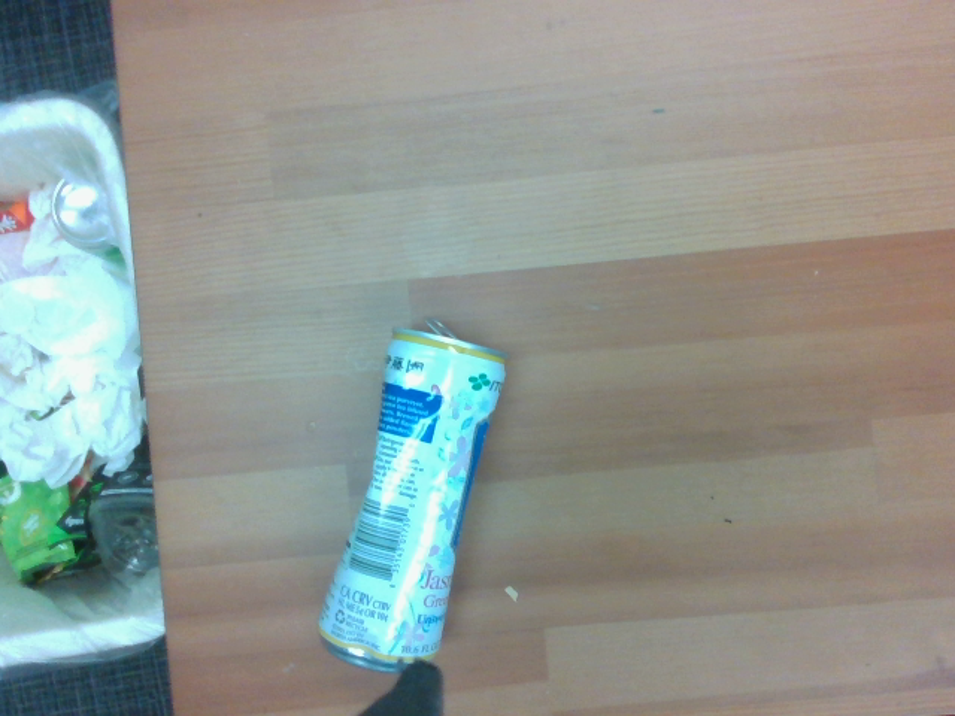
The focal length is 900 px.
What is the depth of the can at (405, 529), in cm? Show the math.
Actual span: about 14.1 cm
Endpoints: (371, 667), (454, 334)
Apparent span = sqrt((454 - 371)^2 + (667 - 334)^2) = 343 px
Distance from the camera = focal length * actual span / apparent span = 900 * 14.1 / 343 = 37.0 cm
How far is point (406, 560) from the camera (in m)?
0.38
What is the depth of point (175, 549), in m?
0.42
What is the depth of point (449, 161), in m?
0.43
